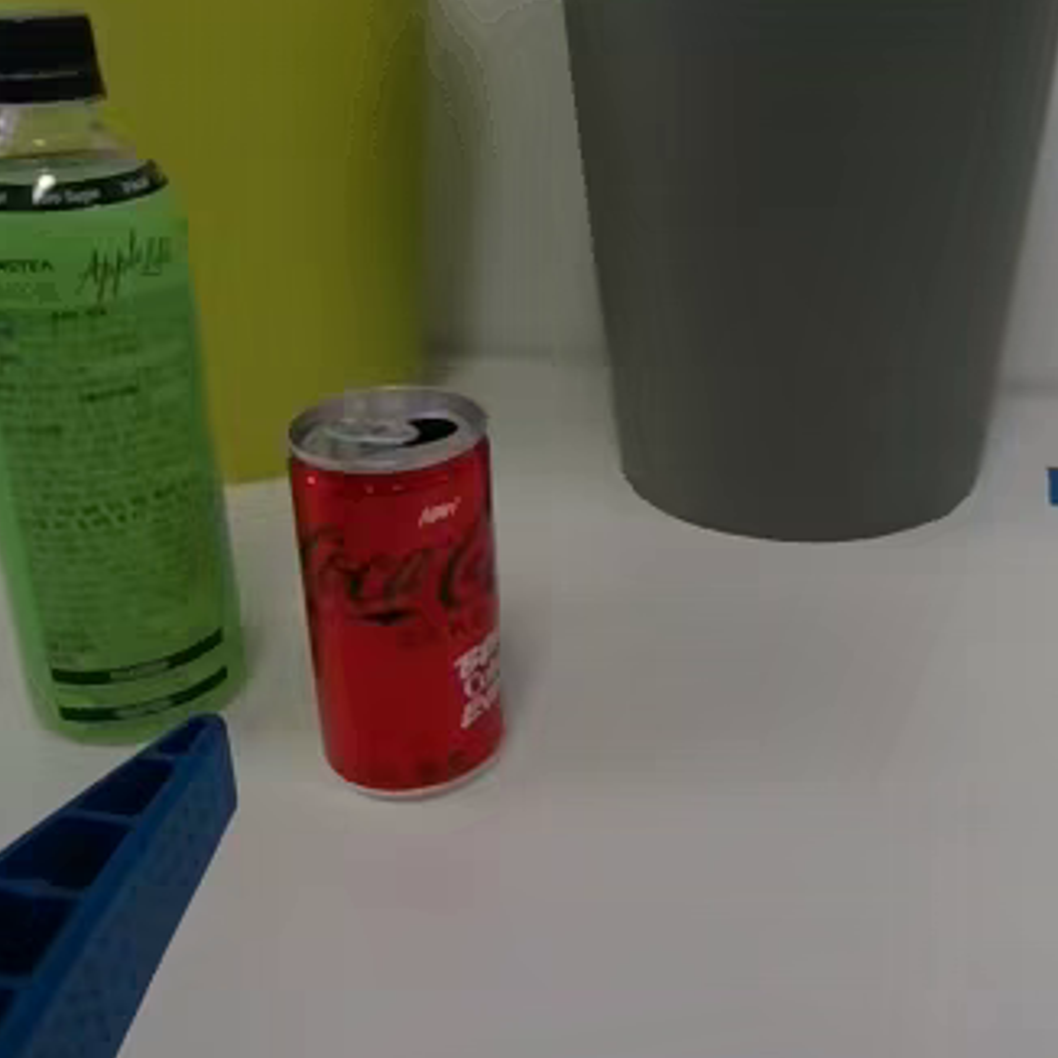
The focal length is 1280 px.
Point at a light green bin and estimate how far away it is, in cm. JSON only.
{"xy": [270, 176], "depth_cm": 49.1}
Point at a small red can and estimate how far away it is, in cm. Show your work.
Position in the image: (404, 602)
Edges: (383, 392), (420, 793)
Size in the image = sqrt((420 - 383)^2 + (793 - 392)^2) = 403 px
Actual size: about 11.1 cm
Depth = focal length * actual size / size in the image = 1280 * 11.1 / 403 = 35.3 cm
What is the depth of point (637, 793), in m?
0.359
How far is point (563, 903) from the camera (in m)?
0.319
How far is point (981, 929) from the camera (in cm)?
31.3
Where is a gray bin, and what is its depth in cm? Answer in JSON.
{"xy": [809, 219], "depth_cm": 44.1}
